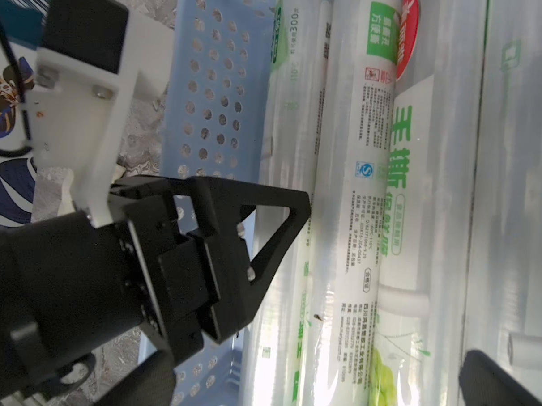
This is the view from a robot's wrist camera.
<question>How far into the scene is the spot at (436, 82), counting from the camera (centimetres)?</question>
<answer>I'd estimate 14.9 centimetres.</answer>
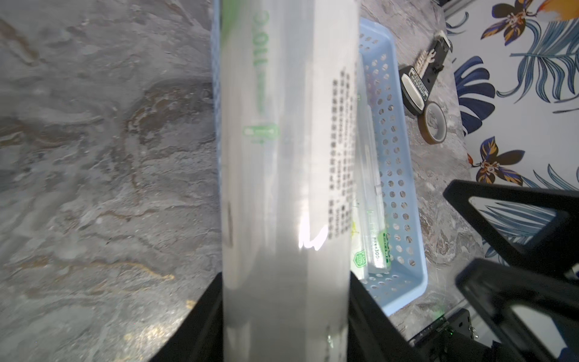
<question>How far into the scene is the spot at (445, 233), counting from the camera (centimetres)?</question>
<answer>I'd estimate 44.6 centimetres.</answer>
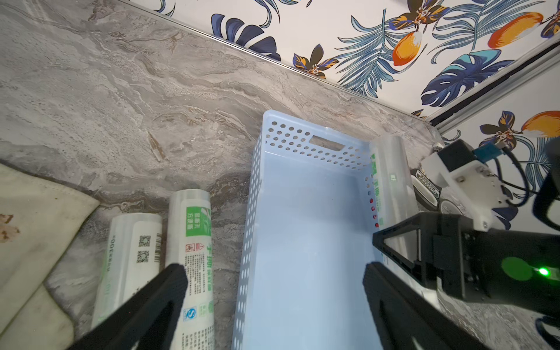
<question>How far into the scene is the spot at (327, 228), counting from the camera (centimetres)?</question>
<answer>I'd estimate 33.3 centimetres.</answer>
